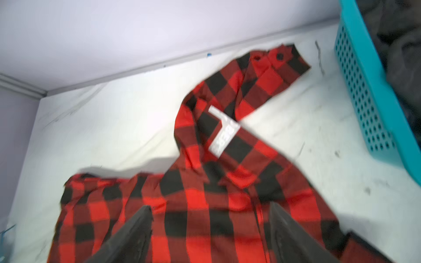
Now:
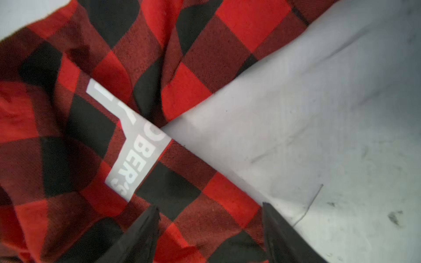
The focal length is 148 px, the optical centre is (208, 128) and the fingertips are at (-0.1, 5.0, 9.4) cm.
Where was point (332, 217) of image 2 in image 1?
[311, 155]
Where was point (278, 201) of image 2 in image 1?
[287, 150]
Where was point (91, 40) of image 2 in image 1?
[207, 93]
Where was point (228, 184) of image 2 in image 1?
[264, 144]
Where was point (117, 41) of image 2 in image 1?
[217, 93]
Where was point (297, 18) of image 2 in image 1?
[285, 83]
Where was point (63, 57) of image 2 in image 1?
[197, 98]
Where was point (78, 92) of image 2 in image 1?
[204, 110]
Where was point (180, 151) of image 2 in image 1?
[244, 131]
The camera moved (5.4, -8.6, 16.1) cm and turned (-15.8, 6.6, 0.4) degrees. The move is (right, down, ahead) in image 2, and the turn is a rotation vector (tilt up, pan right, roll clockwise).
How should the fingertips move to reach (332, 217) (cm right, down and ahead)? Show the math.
Match in image 1: (311, 155)
Lens distortion: small
Corrected for the turn = (311, 155) rotated by (15.8, -6.6, -0.4) degrees = (287, 113)
Parallax in y = 113 − 217 = -104 px
Pixels from centre = 113 − 128 = -15 px
Depth = (focal length × move down − pixels from centre × move ahead) / parallax = (148 × (-8.6) − (-15) × 16.1) / (-104) = (-1272.8 − (-241.5)) / (-104) = -1031.3 / (-104) = 9.9 cm
Right of the camera ≈ 8.4 cm
Down from the camera ≈ 5.6 cm
From the fingertips = (right, down, depth) − fingertips = (8.4, 5.6, 9.9) − (-0.1, 5.0, 9.4) = (8.5, 0.6, 0.5) cm
Would closing now pinch that exact spot? no
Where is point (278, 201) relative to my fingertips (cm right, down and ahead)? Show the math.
Match in image 1: (287, 150)
Lens distortion: small
Corrected for the turn = (287, 150) rotated by (15.8, -6.6, -0.4) degrees = (266, 108)
Parallax in y = 108 − 201 = -93 px
Pixels from centre = 108 − 128 = -20 px
Depth = (focal length × move down − pixels from centre × move ahead) / parallax = (148 × (-8.6) − (-20) × 16.1) / (-93) = (-1272.8 − (-322)) / (-93) = -950.8 / (-93) = 10.2 cm
Right of the camera ≈ 4.8 cm
Down from the camera ≈ 4.7 cm
From the fingertips = (right, down, depth) − fingertips = (4.8, 4.7, 10.2) − (-0.1, 5.0, 9.4) = (4.9, -0.3, 0.8) cm
Would closing now pinch that exact spot? maybe
